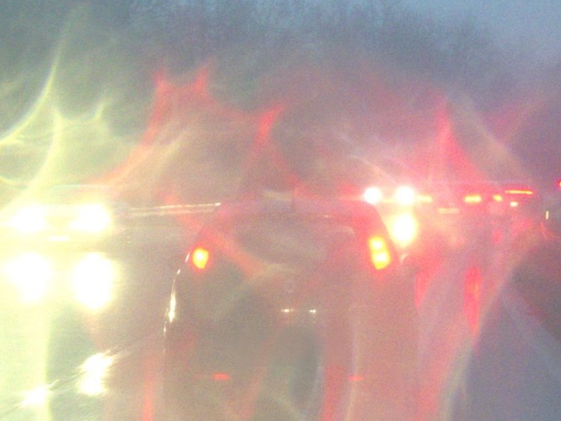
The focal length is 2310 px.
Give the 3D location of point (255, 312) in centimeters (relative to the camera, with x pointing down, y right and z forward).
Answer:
(61, -15, 1374)

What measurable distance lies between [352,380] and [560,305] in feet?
22.5

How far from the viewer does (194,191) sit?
45.9ft

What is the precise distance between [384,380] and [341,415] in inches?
13.5

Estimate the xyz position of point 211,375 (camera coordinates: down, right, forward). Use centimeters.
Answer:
(98, -41, 1372)

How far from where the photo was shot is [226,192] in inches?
549

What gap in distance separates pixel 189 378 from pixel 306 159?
147cm

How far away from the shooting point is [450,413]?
13.7 meters

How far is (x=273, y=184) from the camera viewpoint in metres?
14.0

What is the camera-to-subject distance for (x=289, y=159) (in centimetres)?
1376

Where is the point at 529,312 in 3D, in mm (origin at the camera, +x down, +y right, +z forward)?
(890, 2176, 20169)

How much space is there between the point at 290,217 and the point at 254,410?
1.21 meters

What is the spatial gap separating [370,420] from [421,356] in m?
0.49

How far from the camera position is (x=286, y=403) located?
13736 mm

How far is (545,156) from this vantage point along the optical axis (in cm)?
2011

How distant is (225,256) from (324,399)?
3.48 feet

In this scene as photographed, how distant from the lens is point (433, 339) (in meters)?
13.7

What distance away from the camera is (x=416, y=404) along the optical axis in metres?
13.7
